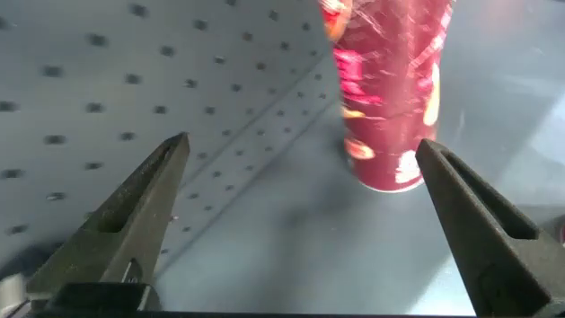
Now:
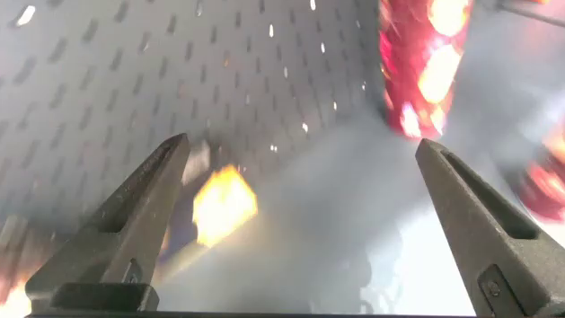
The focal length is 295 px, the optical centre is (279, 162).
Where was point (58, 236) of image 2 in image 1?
out of view
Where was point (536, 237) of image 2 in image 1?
on the gripper
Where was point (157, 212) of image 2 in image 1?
on the gripper
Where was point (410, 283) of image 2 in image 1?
out of view
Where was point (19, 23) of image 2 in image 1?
out of view
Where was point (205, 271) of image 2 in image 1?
out of view
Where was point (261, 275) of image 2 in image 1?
out of view
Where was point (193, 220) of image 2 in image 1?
out of view
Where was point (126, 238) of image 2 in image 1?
on the gripper
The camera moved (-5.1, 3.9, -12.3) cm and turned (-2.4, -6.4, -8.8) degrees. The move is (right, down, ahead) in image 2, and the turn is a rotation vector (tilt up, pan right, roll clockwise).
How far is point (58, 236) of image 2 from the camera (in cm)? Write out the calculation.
Same point in image 1: out of view, so can't triangulate
Depth: about 28.0 cm
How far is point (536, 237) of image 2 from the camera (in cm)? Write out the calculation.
Same point in image 1: it moves with the camera, so can't triangulate
Depth: about 7.7 cm
